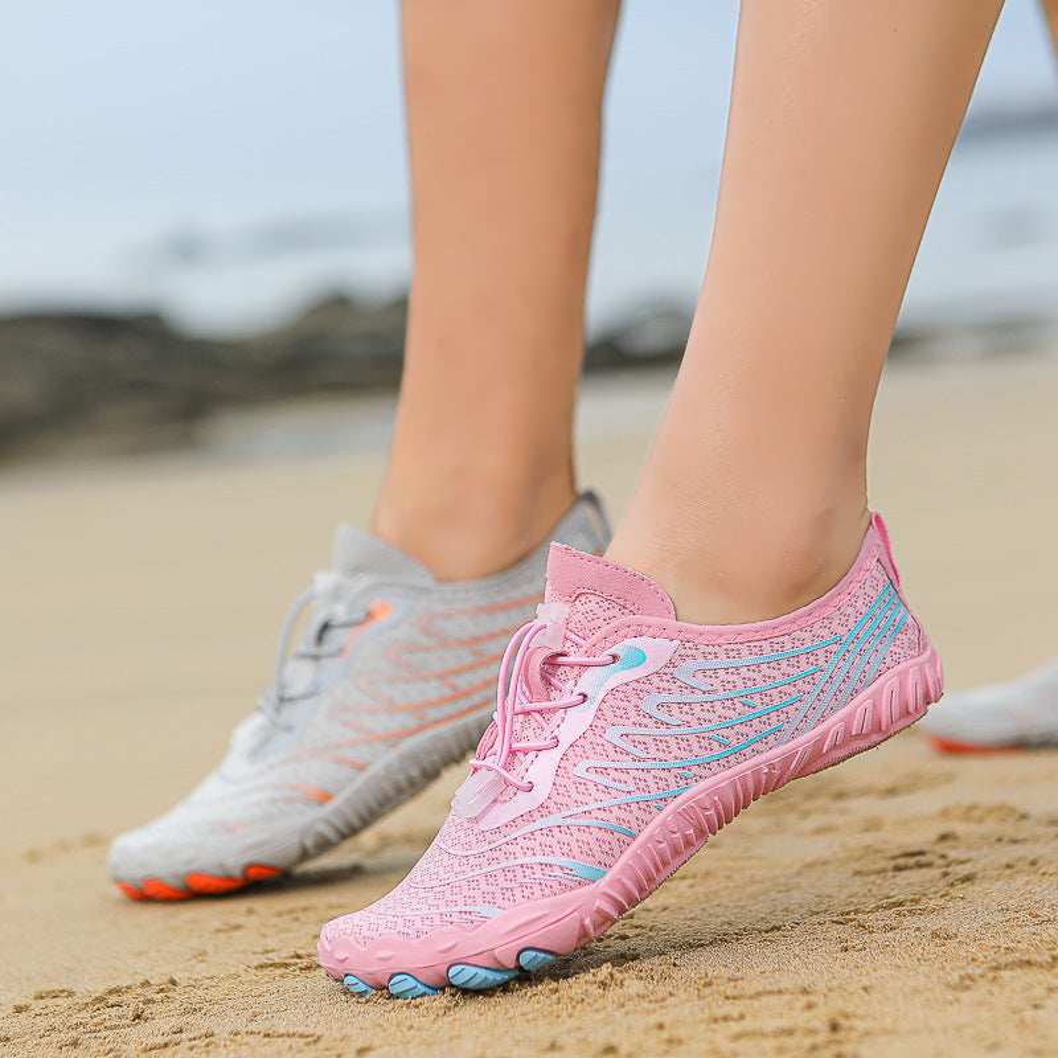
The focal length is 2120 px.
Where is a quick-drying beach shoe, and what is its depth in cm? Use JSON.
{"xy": [631, 765], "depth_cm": 73.2}
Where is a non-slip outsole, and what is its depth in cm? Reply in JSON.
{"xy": [642, 853], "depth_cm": 72.7}
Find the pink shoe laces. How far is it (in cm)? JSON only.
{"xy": [524, 704], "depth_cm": 75.3}
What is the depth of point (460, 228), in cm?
97.8
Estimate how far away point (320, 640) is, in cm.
96.7
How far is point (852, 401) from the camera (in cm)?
75.8
